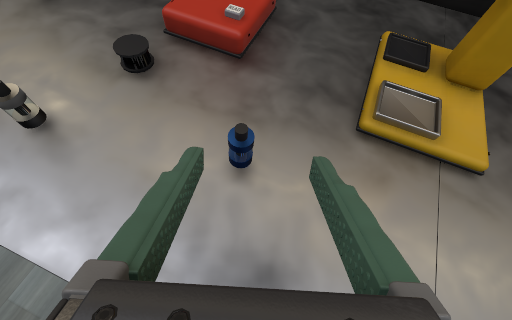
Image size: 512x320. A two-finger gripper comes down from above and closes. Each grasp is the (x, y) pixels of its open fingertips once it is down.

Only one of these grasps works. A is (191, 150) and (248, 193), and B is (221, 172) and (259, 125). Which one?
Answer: B

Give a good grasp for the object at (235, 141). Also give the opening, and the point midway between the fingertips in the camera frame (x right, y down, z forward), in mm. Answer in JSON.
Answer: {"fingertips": [[216, 147], [264, 148]], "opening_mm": 47, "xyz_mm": [-15, -12, 242]}

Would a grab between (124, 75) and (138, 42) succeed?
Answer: Yes

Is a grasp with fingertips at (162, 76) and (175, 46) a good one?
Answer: No

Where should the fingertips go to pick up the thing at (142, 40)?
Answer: [[110, 64], [161, 52]]

